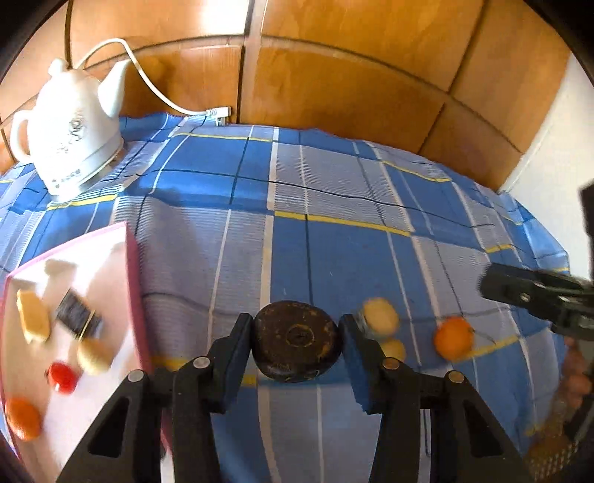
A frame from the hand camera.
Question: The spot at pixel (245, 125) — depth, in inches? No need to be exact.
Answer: Approximately 13 inches.

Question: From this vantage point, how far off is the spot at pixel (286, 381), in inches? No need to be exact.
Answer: Approximately 4 inches.

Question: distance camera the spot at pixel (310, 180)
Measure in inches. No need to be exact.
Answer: Approximately 11 inches.

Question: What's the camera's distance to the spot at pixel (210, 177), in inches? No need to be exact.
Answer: Approximately 9 inches.

